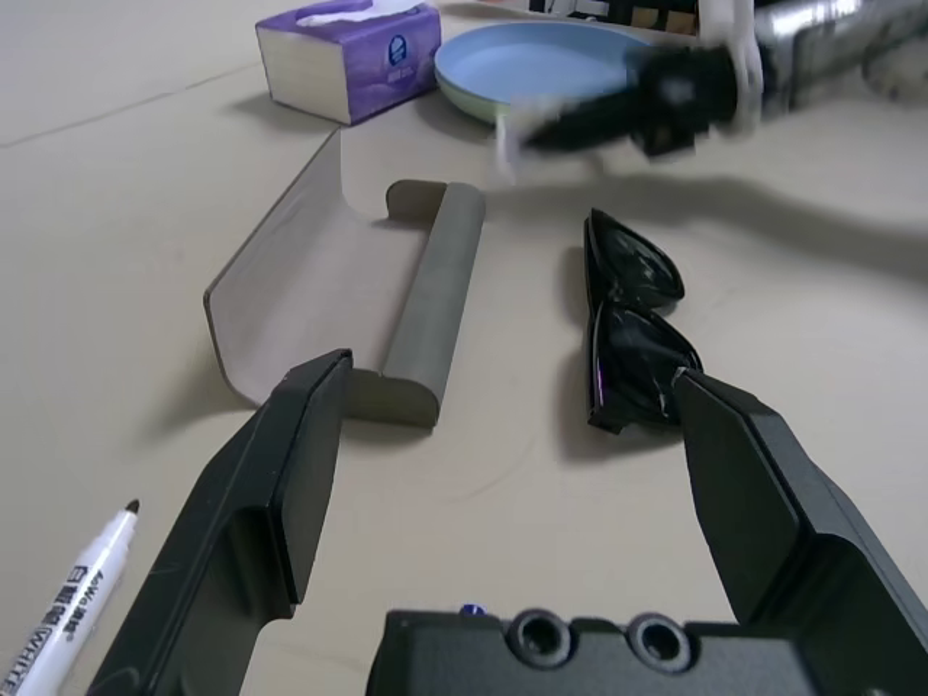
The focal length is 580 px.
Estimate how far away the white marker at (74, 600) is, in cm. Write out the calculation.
True span ≈ 1.3 cm
Endpoints: (60, 592), (98, 615)
Apparent span = sqrt((98 - 60)^2 + (615 - 592)^2) = 44 px
Distance = focal length * true span / apparent span = 580 * 1.3 / 44 = 17.1 cm
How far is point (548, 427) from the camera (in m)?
0.231
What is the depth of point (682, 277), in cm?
30.3
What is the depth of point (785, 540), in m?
0.080
